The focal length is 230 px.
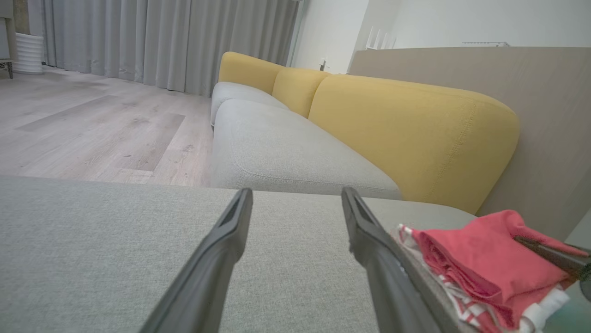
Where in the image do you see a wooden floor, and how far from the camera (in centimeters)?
(93, 125), 133.2 centimeters

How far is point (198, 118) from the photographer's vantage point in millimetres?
2087

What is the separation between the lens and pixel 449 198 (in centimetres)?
71.4

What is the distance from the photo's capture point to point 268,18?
3045 mm

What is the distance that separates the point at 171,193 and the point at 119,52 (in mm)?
3523

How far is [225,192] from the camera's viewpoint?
351mm

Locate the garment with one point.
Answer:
(480, 259)

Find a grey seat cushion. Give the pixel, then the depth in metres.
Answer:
(277,152), 0.624 metres

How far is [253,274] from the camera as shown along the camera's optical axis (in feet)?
0.67

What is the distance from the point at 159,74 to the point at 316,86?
2445 millimetres

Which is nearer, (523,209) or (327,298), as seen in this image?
(327,298)

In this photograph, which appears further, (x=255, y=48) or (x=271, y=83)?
(x=255, y=48)

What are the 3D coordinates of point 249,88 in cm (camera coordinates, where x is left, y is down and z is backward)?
(46.2, -89.0, -226.4)

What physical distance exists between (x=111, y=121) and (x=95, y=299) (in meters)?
1.75

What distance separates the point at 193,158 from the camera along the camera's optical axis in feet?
4.17

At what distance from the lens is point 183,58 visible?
2930 mm

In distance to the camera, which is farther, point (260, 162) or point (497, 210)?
point (497, 210)

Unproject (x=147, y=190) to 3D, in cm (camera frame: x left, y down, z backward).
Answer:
(20.4, 1.9, -30.7)

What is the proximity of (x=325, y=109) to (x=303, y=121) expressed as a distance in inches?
10.77

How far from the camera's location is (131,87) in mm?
2561
